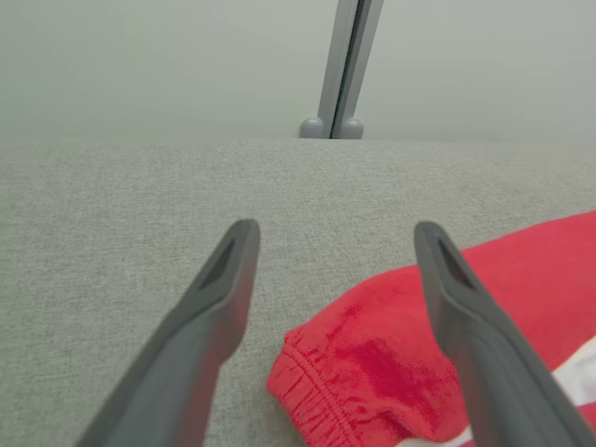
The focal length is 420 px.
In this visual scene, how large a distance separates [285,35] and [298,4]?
0.044 meters

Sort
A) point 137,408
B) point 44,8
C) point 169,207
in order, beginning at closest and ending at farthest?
point 137,408
point 169,207
point 44,8

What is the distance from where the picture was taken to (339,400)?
0.530 ft

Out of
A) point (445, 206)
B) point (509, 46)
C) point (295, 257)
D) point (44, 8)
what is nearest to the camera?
point (295, 257)

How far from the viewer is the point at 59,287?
21.9 centimetres

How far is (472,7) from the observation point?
1.919 ft

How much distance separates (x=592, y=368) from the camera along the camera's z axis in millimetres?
162

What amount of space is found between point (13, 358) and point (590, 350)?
24.8 centimetres

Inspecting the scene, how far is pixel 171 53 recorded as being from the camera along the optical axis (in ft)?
1.852

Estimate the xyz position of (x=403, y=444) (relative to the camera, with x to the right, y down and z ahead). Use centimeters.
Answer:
(3.9, 8.2, 15.1)

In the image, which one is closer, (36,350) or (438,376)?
(438,376)

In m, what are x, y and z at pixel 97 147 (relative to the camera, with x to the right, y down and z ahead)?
(-0.156, -0.060, 0.342)

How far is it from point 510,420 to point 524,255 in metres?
0.186

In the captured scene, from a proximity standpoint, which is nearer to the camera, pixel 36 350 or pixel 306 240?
pixel 36 350

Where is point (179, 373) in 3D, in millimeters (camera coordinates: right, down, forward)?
(-18, 24, 68)

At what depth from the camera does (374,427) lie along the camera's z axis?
0.155 m

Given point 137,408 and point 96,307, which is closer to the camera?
point 137,408

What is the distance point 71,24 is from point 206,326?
0.578 meters

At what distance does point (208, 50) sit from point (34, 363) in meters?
0.481

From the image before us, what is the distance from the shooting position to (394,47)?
2.010 ft

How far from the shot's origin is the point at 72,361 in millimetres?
190

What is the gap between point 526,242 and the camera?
226 millimetres
